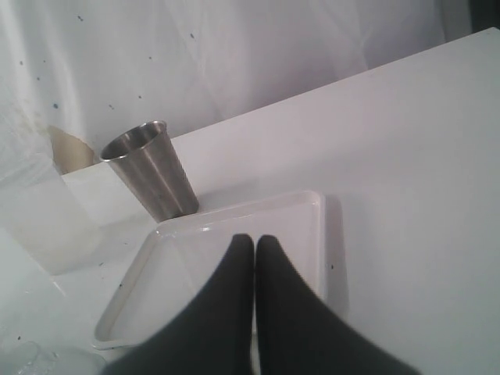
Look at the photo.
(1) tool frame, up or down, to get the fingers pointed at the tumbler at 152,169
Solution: down
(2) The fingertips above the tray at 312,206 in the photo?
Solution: Nope.
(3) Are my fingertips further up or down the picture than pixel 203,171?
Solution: Down.
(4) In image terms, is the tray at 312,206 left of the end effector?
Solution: Nope.
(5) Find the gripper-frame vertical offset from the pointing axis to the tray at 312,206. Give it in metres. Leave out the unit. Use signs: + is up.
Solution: -0.111
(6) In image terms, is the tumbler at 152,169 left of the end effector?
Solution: Yep.
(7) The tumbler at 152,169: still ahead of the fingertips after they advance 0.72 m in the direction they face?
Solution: Nope.
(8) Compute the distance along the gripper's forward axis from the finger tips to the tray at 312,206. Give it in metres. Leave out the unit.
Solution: 0.281
